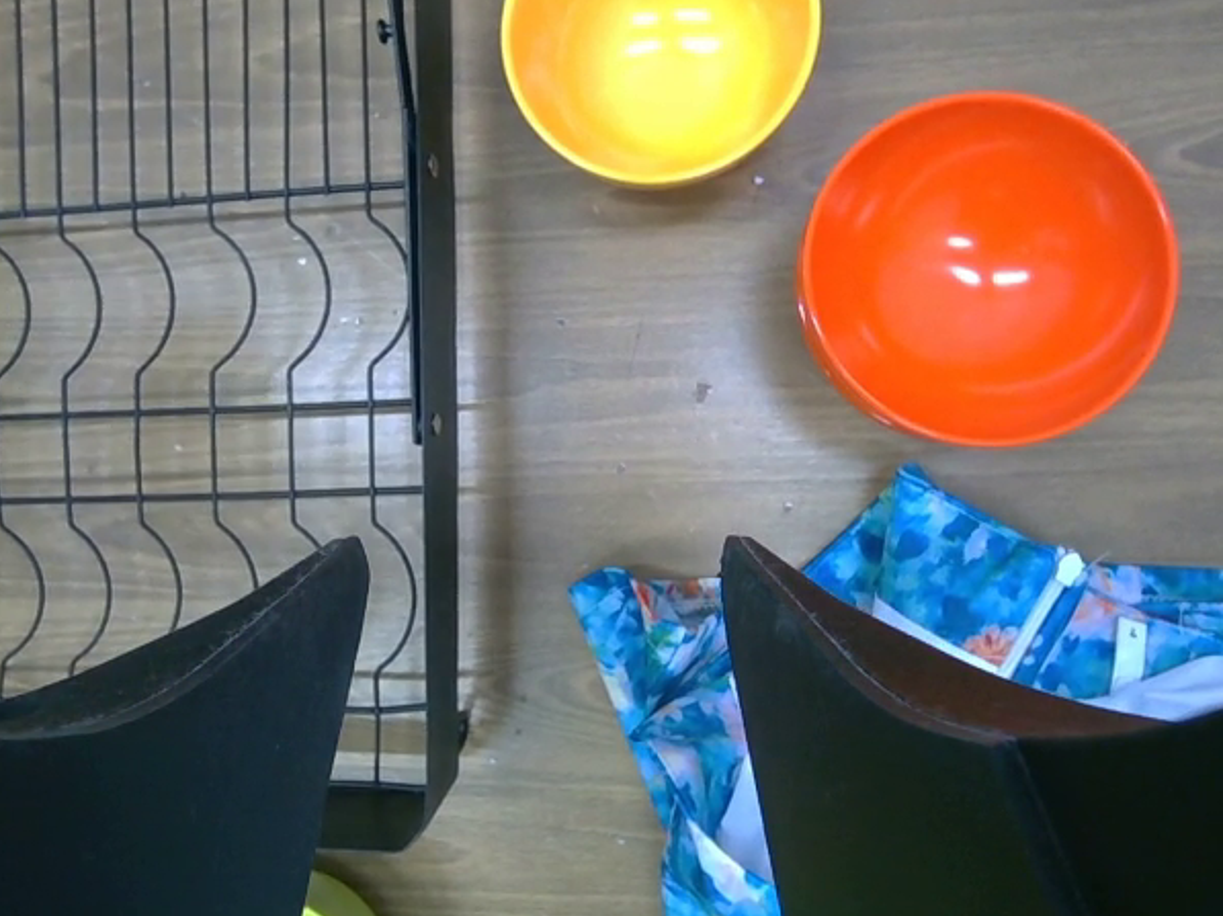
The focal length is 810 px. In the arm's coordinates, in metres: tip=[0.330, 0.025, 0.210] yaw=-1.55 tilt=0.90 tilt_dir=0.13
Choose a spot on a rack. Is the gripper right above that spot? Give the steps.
Rack: at (158, 263)
Going straight down, the gripper lands at: (623, 507)
Gap right in the image ≈ -0.211 m
Gap up in the image ≈ 0.113 m
Image right, in the arm's axes = (cos(yaw), sin(yaw)) = (cos(-1.55), sin(-1.55)) = (0.021, -1.000)
Image up, in the arm's axes = (-sin(yaw), cos(yaw)) = (1.000, 0.021)
Move = gap right × image right + gap up × image up = -0.211 × (0.021, -1.000) + 0.113 × (1.000, 0.021) = (0.109, 0.213) m
Goal = tip + move = (0.330, 0.025) + (0.109, 0.213) = (0.439, 0.238) m
Length of the move = √(0.109² + 0.213²) = 0.239 m
Lined up (within 0.02 m)? 0.239 ≥ 0.02, so no
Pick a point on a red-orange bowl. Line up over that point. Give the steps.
Red-orange bowl: at (988, 263)
Going straight down, the gripper lands at: (623, 507)
Gap right in the image ≈ 0.131 m
Gap up in the image ≈ 0.084 m
Image right, in the arm's axes = (cos(yaw), sin(yaw)) = (cos(-1.55), sin(-1.55)) = (0.021, -1.000)
Image up, in the arm's axes = (-sin(yaw), cos(yaw)) = (1.000, 0.021)
Move = gap right × image right + gap up × image up = 0.131 × (0.021, -1.000) + 0.084 × (1.000, 0.021) = (0.087, -0.129) m
Goal = tip + move = (0.330, 0.025) + (0.087, -0.129) = (0.417, -0.104) m
Length of the move = √(0.087² + (-0.129)²) = 0.156 m
Lined up already (within 0.02 m)? 0.156 ≥ 0.02, so no
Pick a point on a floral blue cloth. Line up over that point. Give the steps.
Floral blue cloth: at (951, 568)
Going straight down, the gripper lands at: (623, 507)
Gap right in the image ≈ 0.120 m
Gap up in the image ≈ -0.021 m
Image right, in the arm's axes = (cos(yaw), sin(yaw)) = (cos(-1.55), sin(-1.55)) = (0.021, -1.000)
Image up, in the arm's axes = (-sin(yaw), cos(yaw)) = (1.000, 0.021)
Move = gap right × image right + gap up × image up = 0.120 × (0.021, -1.000) + (-0.021) × (1.000, 0.021) = (-0.018, -0.120) m
Goal = tip + move = (0.330, 0.025) + (-0.018, -0.120) = (0.312, -0.095) m
Length of the move = √((-0.018)² + (-0.120)²) = 0.121 m
Lined up already (within 0.02 m)? 0.121 ≥ 0.02, so no
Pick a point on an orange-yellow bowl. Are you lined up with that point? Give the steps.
Orange-yellow bowl: at (660, 58)
Going straight down, the gripper lands at: (623, 507)
Gap right in the image ≈ 0.021 m
Gap up in the image ≈ 0.178 m
Image right, in the arm's axes = (cos(yaw), sin(yaw)) = (cos(-1.55), sin(-1.55)) = (0.021, -1.000)
Image up, in the arm's axes = (-sin(yaw), cos(yaw)) = (1.000, 0.021)
Move = gap right × image right + gap up × image up = 0.021 × (0.021, -1.000) + 0.178 × (1.000, 0.021) = (0.178, -0.017) m
Goal = tip + move = (0.330, 0.025) + (0.178, -0.017) = (0.508, 0.008) m
Length of the move = √(0.178² + (-0.017)²) = 0.179 m
Lined up (within 0.02 m)? 0.179 ≥ 0.02, so no
